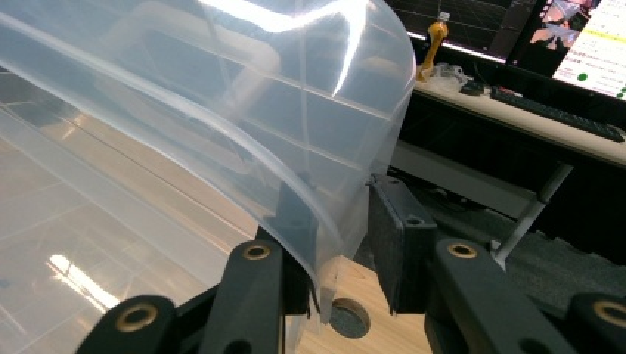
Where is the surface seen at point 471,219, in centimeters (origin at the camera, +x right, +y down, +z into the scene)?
(91.3, 24.3, 183.4)

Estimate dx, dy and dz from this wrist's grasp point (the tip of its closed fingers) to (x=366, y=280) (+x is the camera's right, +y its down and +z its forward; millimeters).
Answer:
(60, 125, 293)

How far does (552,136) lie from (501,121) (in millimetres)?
144

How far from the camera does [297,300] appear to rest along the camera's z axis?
8.1cm

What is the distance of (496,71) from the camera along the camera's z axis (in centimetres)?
130.6

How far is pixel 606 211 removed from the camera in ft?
5.510

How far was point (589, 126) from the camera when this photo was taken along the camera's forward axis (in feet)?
3.474

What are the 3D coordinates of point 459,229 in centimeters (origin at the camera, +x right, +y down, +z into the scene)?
(79.1, 28.3, 171.7)

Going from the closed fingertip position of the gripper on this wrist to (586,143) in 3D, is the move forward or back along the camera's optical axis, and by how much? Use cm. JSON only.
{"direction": "forward", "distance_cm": 77.4}

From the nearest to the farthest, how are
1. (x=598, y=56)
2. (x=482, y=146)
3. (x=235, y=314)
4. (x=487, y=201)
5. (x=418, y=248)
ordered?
(x=235, y=314)
(x=418, y=248)
(x=598, y=56)
(x=487, y=201)
(x=482, y=146)

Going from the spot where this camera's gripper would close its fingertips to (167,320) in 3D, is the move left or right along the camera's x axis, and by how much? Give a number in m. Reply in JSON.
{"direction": "left", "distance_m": 0.033}

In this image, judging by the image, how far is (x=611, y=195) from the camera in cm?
163.7

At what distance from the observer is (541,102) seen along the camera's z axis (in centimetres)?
129.9

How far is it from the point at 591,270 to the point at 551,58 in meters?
1.199

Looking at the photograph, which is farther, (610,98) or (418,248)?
(610,98)

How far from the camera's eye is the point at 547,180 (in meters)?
1.403

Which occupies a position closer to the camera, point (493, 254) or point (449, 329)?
point (449, 329)

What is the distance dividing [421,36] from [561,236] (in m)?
1.436

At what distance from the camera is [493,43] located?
126.0cm

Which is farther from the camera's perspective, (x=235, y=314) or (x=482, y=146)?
(x=482, y=146)

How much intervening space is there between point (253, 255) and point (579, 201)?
218.5 centimetres

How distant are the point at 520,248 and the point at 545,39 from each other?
1.067 meters

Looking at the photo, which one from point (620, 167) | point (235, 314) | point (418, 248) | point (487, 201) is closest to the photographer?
point (235, 314)

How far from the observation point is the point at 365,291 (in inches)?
15.36

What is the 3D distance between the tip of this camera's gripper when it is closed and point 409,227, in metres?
0.040

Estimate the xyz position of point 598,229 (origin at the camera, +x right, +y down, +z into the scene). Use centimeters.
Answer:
(155.5, 28.6, 173.0)

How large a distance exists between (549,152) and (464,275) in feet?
3.362
